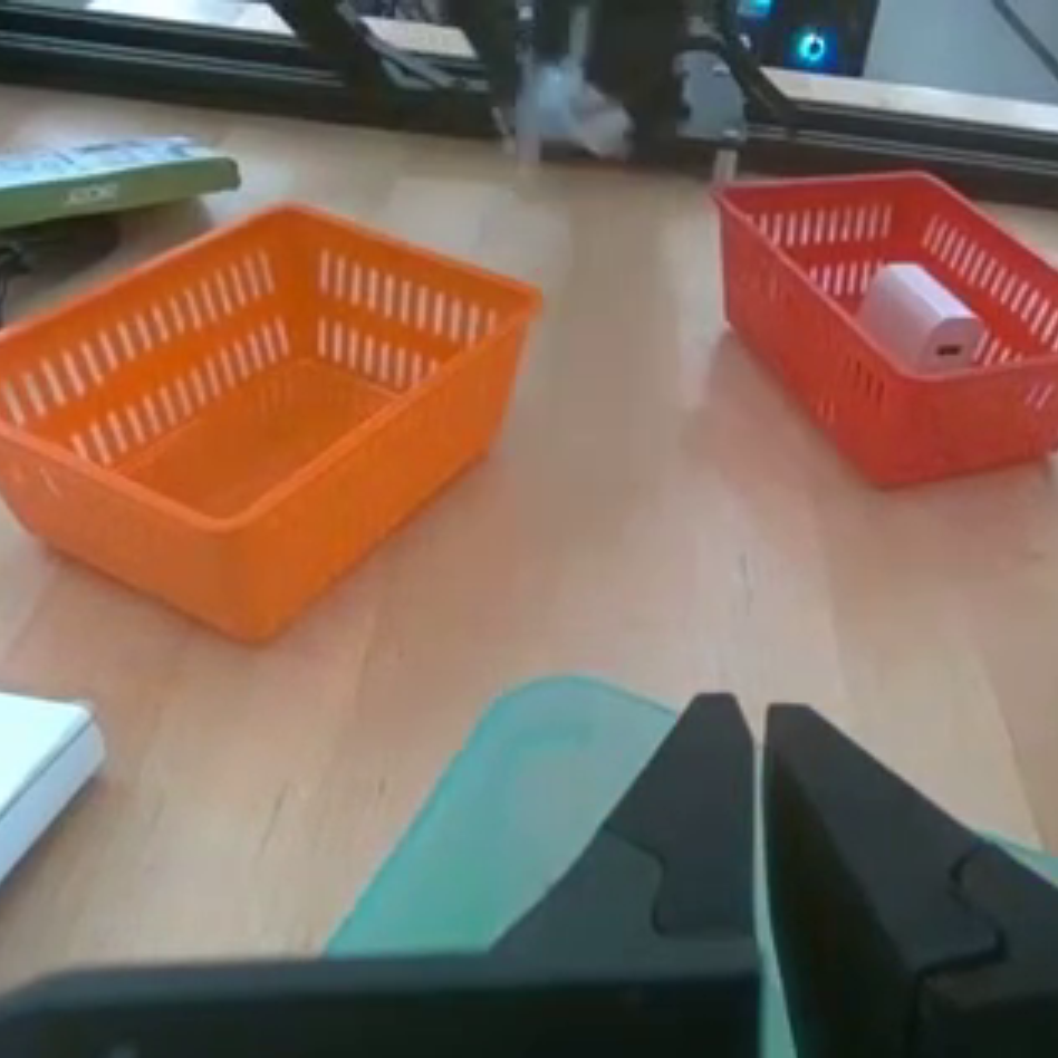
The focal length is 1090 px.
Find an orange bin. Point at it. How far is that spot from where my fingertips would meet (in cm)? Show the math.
Where the fingertips would meet: at (778, 784), depth ≈ 10.9 cm
Orange bin: at (212, 423), depth ≈ 37.7 cm
Forward = object depth − fingertip depth = 37.7 − 10.9 = 26.8 cm
Right of the fingertips ≈ -17.0 cm
Down from the fingertips ≈ -7.9 cm
Total distance = √(forward² + right² + down²) = √(26.8² + (-17.0)² + (-7.9)²) = 32.7 cm
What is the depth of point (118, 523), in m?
0.28
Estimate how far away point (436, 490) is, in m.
0.37
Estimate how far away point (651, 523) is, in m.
0.37
